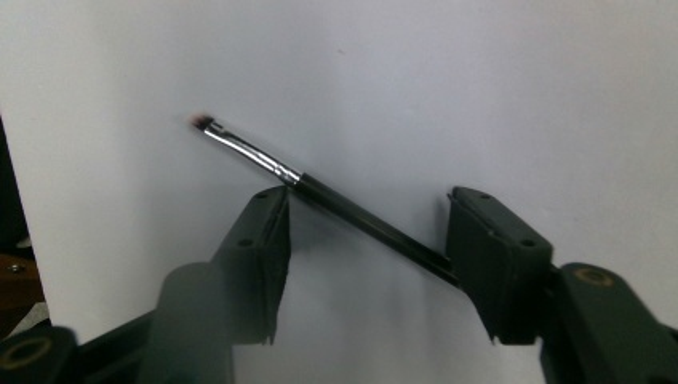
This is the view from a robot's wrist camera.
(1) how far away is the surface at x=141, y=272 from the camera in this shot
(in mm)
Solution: About 114 millimetres
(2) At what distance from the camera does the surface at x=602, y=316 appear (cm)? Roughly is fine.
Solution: About 5 centimetres
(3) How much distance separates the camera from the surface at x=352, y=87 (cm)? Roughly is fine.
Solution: About 10 centimetres
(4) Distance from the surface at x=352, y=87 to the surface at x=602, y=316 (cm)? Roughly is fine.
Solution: About 8 centimetres
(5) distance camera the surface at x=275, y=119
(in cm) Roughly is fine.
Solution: About 10 centimetres
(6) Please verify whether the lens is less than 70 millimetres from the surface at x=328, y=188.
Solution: No
